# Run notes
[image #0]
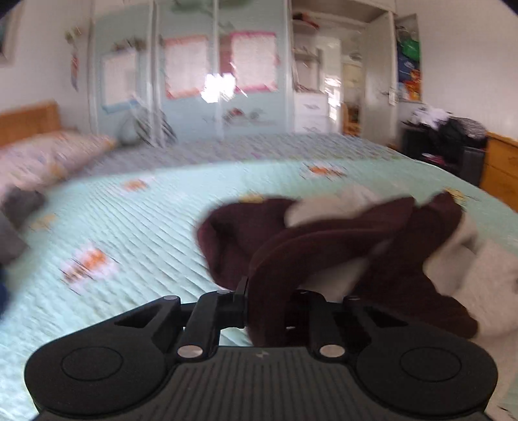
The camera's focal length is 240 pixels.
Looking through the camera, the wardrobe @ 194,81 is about 1.99 m away.
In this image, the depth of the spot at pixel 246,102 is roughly 2.15 m.
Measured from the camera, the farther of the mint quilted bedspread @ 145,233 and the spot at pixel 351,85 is the spot at pixel 351,85.
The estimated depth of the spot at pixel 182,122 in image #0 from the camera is 2.17 m.
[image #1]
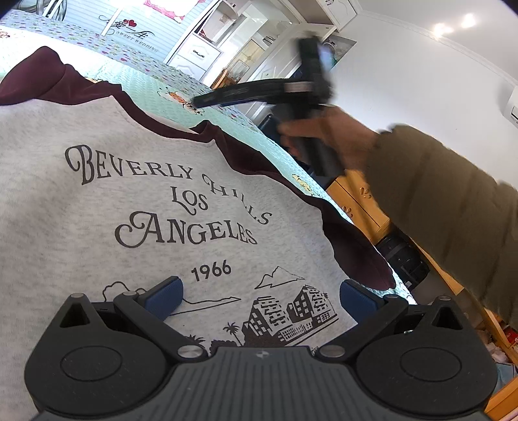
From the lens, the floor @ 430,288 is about 1.34 m away.
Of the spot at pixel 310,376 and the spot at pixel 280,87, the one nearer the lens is the spot at pixel 310,376.
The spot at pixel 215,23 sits 1.96 m from the camera.
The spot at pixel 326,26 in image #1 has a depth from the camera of 2.07 m.
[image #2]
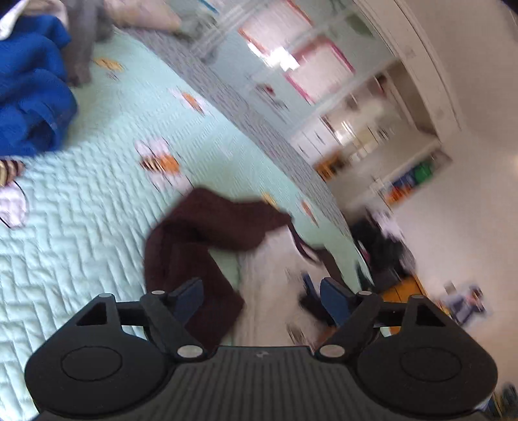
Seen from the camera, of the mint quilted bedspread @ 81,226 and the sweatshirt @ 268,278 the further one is the sweatshirt.
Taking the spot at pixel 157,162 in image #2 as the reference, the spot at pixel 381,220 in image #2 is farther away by 1.78 m.
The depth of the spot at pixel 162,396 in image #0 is 0.04 m.
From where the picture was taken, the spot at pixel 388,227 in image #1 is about 1.29 m away.
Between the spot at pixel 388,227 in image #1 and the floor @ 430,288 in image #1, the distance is 0.60 m.
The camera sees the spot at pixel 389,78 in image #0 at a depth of 2.03 m.
